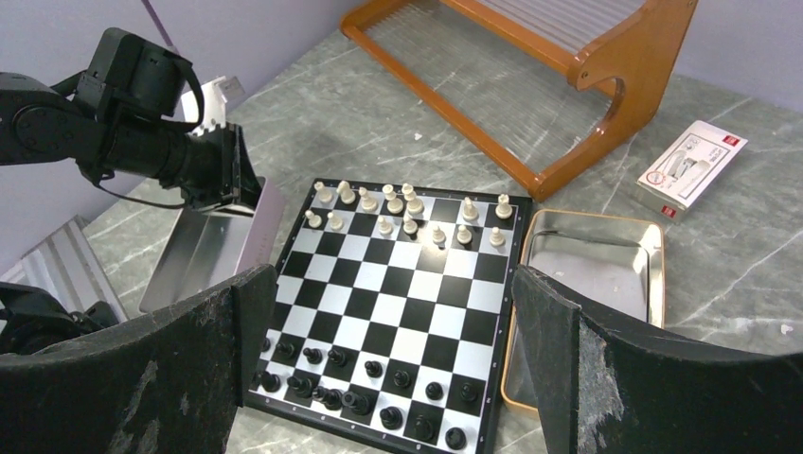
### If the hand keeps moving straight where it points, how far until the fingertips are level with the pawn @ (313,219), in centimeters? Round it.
25 cm

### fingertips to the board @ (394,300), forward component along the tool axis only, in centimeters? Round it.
14 cm

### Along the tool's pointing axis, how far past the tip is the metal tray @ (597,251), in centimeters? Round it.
17 cm

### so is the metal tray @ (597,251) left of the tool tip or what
no

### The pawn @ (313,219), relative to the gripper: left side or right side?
left

